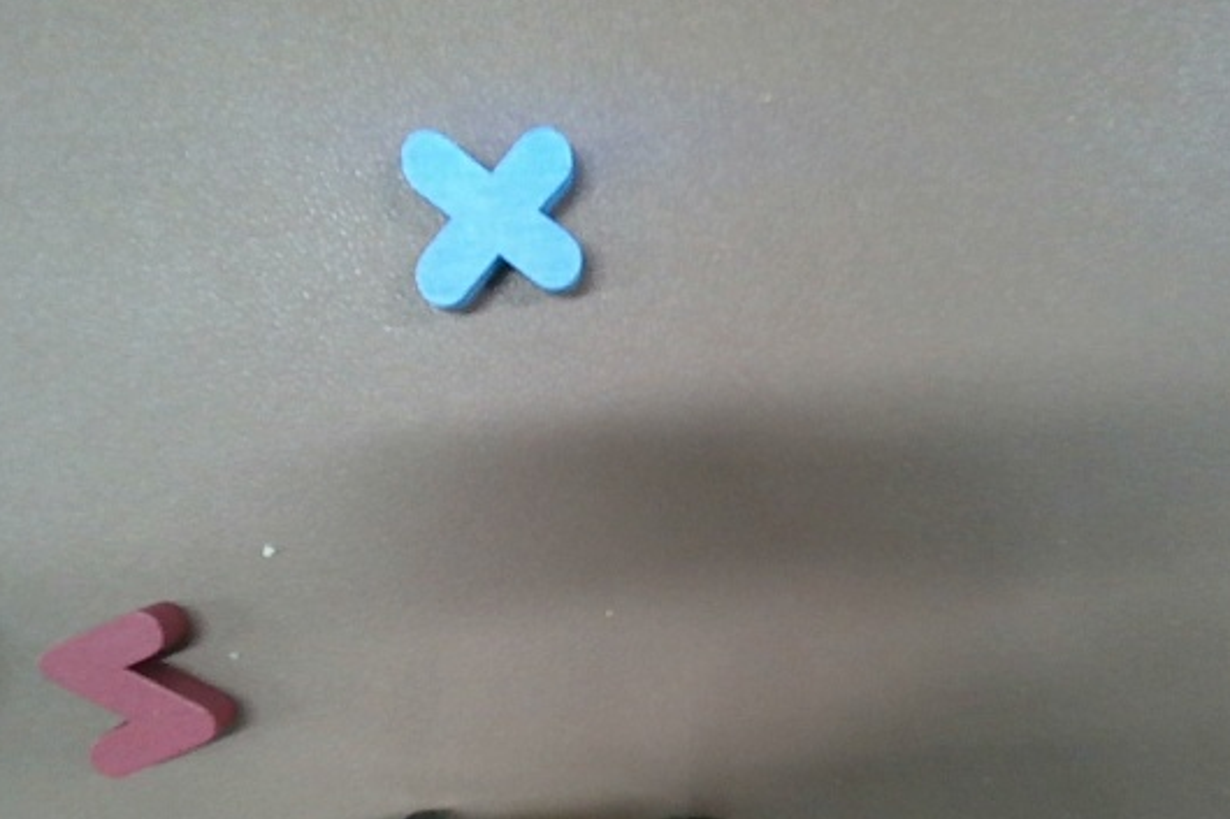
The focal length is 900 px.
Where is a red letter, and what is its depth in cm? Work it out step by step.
Position in the image: (138, 690)
Endpoints: (105, 623), (178, 755)
Span in the image = √((178 − 105)² + (755 − 623)²) = 151 px
Actual span ≈ 2.5 cm
Distance from the camera = focal length × actual span ÷ span in the image = 900 × 2.5 ÷ 151 = 14.9 cm
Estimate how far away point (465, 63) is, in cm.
13.4
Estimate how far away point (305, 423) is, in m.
0.144
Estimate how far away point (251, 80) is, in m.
0.134
